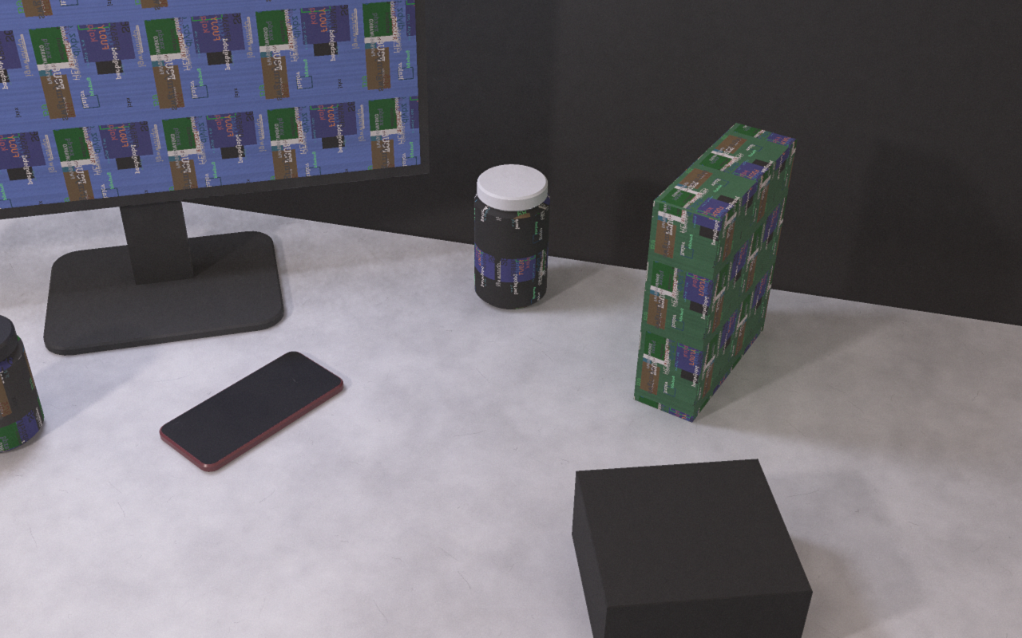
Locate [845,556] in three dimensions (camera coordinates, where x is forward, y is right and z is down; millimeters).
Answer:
(880, 253, 180)

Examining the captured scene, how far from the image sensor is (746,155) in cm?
96.7

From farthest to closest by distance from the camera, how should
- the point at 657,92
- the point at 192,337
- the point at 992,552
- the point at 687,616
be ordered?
the point at 657,92
the point at 192,337
the point at 992,552
the point at 687,616

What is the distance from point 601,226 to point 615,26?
24.0cm

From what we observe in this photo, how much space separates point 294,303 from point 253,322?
0.056m

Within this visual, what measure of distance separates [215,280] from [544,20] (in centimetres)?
43.1

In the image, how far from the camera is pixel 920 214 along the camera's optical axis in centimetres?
123.2

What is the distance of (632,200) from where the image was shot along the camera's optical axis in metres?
1.308

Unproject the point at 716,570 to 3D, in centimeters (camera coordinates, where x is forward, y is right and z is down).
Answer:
(77.7, 13.8, 16.9)

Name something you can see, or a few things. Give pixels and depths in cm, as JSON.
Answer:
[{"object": "jar", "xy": [511, 236], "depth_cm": 107.7}, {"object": "box", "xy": [687, 553], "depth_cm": 78.8}]

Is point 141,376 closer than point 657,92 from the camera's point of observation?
Yes

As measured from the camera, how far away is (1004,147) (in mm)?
1168

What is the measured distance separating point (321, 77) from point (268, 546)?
42.8 cm

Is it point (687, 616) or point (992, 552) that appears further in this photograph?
point (992, 552)

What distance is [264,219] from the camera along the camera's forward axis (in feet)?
4.139

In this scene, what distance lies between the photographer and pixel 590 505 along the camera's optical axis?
82.4 cm

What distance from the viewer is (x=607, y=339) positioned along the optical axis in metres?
1.097

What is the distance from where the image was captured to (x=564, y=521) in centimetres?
90.5
